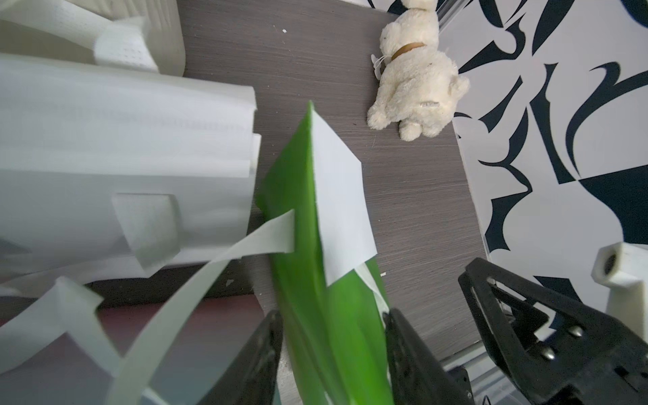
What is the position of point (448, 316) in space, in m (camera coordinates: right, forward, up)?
(0.225, 0.431, -0.217)

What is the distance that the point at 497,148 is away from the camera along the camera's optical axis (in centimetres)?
53.3

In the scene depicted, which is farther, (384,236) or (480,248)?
(480,248)

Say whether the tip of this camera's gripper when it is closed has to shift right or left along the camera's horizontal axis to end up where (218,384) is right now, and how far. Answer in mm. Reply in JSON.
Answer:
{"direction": "left", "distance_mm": 30}

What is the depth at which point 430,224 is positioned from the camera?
0.46 m

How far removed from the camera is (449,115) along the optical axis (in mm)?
398

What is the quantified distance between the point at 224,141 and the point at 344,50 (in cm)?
46.4

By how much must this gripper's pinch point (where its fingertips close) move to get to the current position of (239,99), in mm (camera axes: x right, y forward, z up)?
(-44, 15, 94)

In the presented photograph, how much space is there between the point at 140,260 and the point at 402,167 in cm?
43.4

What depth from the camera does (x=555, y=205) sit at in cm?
44.2

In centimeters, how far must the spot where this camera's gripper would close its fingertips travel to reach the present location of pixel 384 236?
33.6

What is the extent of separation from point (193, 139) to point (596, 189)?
0.59 meters

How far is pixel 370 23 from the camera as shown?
531mm

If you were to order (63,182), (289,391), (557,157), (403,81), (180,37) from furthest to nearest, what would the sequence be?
1. (557,157)
2. (403,81)
3. (180,37)
4. (289,391)
5. (63,182)

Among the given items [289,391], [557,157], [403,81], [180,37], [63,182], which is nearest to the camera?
[63,182]

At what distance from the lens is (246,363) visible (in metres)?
0.07

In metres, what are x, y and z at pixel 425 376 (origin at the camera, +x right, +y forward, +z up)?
(0.026, 0.062, -0.046)

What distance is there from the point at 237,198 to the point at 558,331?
0.713ft

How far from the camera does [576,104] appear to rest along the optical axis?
405mm

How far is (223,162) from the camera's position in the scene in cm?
11.3

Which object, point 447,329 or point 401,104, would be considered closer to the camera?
point 401,104

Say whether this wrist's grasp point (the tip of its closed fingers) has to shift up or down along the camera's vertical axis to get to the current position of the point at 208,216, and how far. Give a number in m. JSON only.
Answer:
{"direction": "up", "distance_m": 0.037}

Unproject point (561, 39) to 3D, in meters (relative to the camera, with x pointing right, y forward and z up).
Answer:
(0.427, 0.416, 0.268)

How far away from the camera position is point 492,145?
542 mm

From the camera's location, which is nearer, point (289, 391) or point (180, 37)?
point (289, 391)

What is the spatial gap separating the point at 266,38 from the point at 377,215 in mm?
368

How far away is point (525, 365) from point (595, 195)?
1.423 feet
